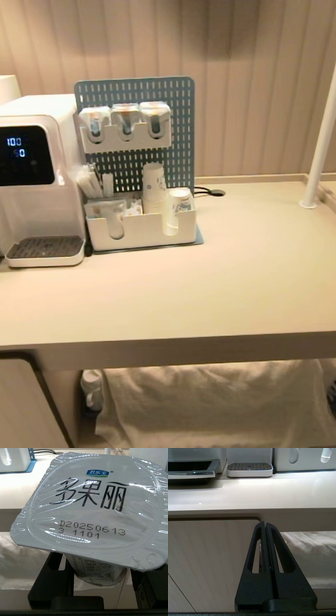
Give me the depth of the surface at (0, 561).
(A) 31.9 inches (B) 10.3 inches (C) 56.1 inches (D) 18.1 inches
Answer: A
Does the camera see the surface at (10, 565) at a greater distance than the surface at (40, 469)?
(A) Yes (B) No
Answer: A
From the surface at (8, 505), how far is the surface at (22, 603)?
(A) 56.3 inches (B) 27.7 inches
Answer: B
